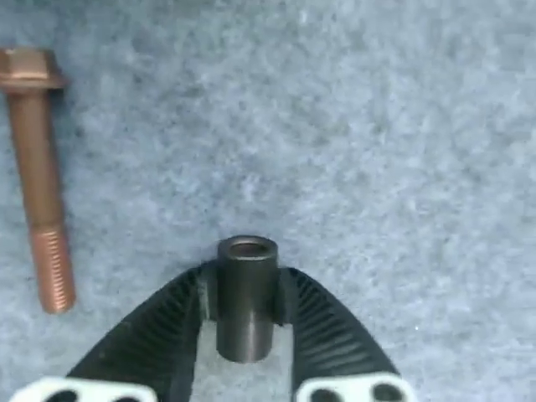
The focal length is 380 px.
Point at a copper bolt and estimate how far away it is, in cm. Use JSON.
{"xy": [33, 167], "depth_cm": 10.1}
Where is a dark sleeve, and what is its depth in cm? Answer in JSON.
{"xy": [247, 314], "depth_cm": 10.7}
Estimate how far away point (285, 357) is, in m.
0.130
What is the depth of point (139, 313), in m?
0.095
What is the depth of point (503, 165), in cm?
11.4
